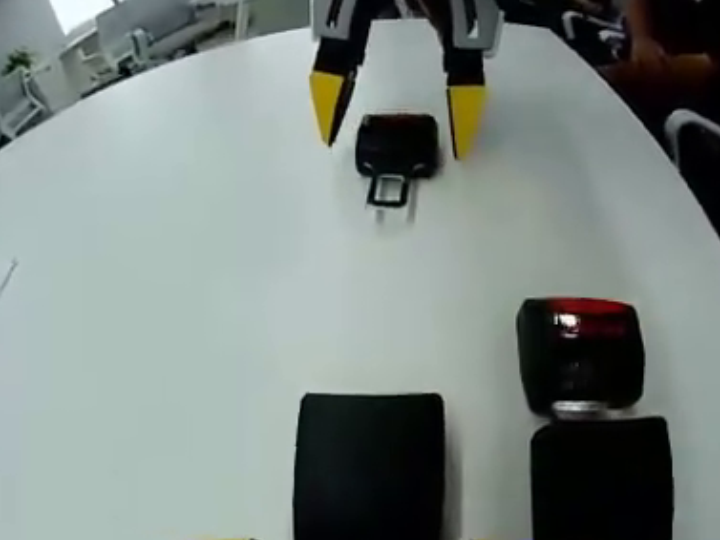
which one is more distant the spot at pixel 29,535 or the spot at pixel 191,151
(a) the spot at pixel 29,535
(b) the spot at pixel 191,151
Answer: (b)
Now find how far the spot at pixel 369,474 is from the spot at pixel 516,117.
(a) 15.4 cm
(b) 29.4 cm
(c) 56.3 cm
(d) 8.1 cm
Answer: (b)
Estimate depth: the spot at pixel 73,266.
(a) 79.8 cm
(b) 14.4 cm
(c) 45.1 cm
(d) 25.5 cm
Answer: (d)
